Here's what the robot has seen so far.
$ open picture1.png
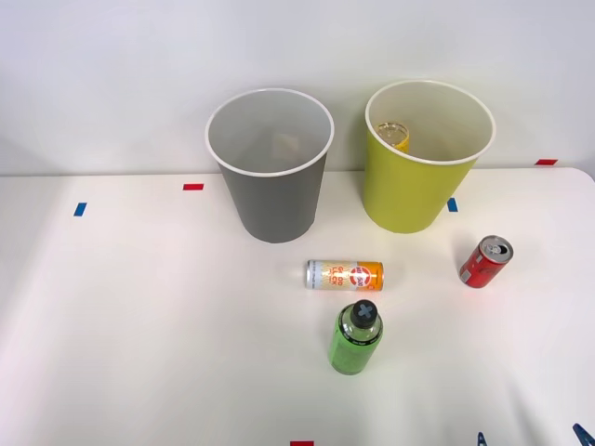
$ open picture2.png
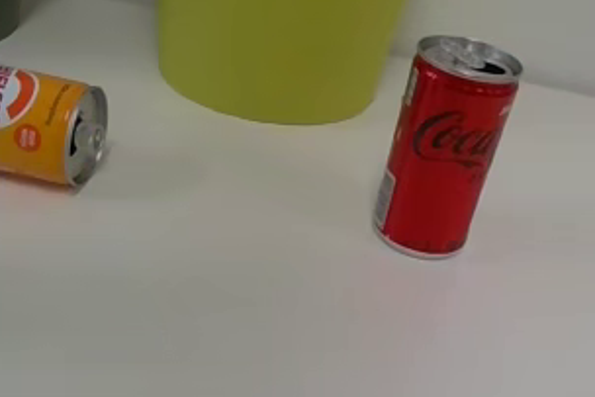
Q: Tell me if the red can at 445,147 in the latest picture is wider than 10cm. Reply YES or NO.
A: NO
